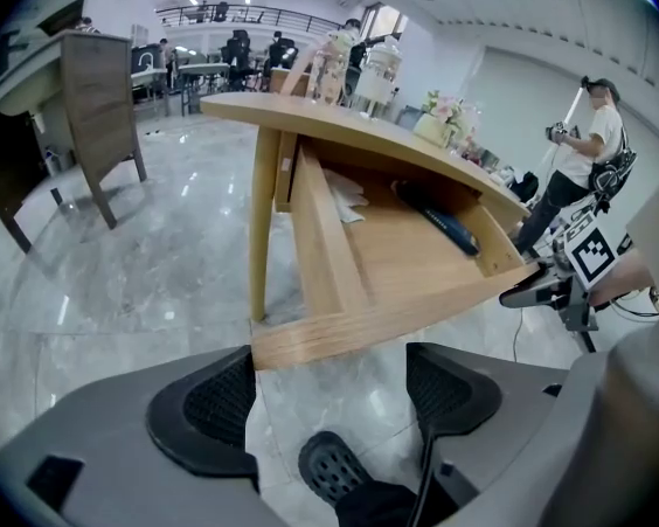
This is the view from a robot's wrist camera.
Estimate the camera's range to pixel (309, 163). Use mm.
About 164 mm from the camera.
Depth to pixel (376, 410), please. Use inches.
Maybe 14.0 in.
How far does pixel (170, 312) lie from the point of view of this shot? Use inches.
About 14.9 in from the camera.
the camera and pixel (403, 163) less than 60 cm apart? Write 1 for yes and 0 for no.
1
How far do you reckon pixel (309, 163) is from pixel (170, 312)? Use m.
That's roughly 0.520 m.
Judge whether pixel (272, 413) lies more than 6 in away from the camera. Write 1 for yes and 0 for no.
1
